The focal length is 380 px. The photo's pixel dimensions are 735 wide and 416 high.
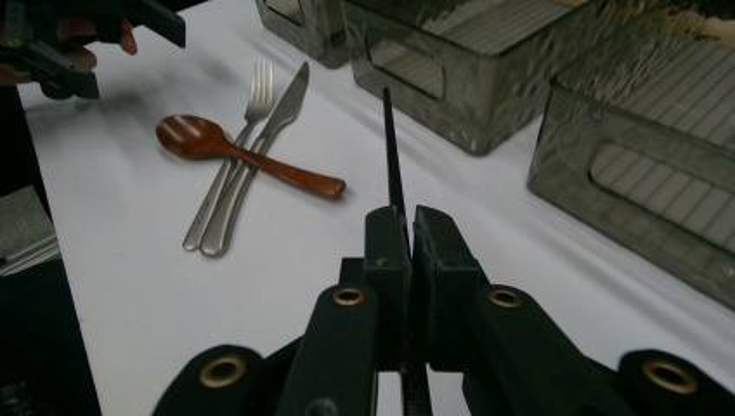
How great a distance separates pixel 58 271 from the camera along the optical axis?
33.7cm

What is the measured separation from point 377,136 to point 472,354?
23.8cm

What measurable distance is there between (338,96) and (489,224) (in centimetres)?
18.3

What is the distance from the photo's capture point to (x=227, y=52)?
42.0 cm

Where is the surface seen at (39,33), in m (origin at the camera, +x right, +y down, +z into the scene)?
(-0.232, -0.123, 0.265)

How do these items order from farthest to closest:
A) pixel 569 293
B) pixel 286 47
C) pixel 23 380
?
pixel 286 47, pixel 23 380, pixel 569 293

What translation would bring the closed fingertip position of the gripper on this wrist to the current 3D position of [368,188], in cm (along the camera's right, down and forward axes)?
(-0.8, -2.0, 14.6)

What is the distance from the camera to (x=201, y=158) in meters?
0.303

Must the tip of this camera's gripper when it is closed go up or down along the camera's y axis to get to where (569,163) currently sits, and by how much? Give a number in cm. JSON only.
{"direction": "up", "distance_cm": 3.0}

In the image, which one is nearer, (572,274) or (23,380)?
(572,274)

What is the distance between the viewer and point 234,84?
37.4 cm

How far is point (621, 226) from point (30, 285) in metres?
0.455

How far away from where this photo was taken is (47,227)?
1.162 metres

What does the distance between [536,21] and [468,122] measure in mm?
210

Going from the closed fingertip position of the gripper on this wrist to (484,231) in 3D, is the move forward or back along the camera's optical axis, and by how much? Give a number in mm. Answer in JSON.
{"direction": "forward", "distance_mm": 111}

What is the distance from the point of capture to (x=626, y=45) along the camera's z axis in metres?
0.244

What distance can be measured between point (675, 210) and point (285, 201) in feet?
0.779

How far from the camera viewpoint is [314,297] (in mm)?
210

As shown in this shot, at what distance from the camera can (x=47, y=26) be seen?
275 mm

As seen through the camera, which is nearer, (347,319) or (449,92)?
(347,319)

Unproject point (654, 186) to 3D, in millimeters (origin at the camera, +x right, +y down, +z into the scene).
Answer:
(174, -13, 227)

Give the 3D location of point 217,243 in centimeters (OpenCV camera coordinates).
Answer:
(-9.5, 2.3, 23.9)

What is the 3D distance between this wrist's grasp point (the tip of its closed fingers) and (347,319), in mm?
55

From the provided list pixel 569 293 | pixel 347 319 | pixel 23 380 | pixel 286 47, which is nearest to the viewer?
pixel 347 319

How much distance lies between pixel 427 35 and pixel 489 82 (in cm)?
4.9

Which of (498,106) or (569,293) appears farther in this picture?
(498,106)

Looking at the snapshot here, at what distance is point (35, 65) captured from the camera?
24.9 centimetres
